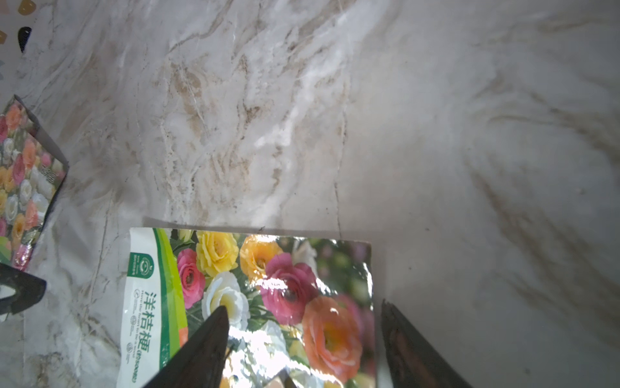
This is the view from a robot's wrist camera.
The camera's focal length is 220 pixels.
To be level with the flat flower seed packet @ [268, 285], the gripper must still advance 2.3 centimeters.
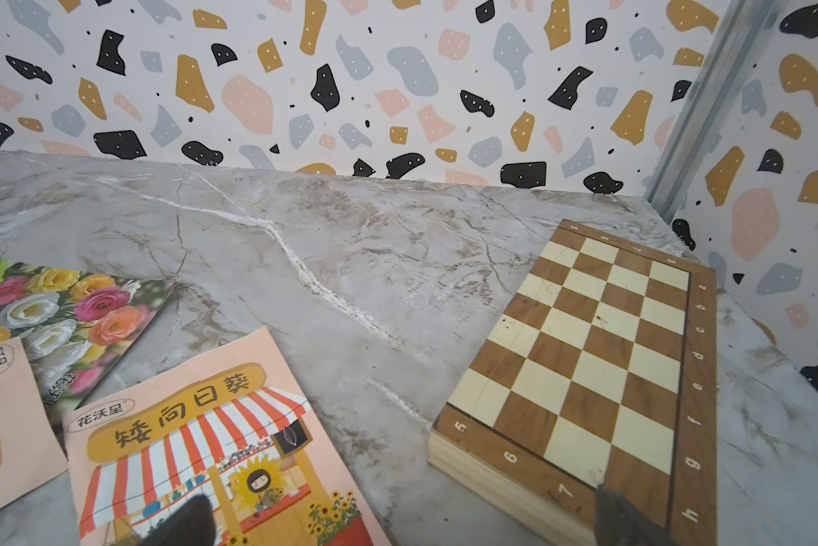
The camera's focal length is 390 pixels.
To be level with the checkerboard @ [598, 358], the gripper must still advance 12.5 centimeters.
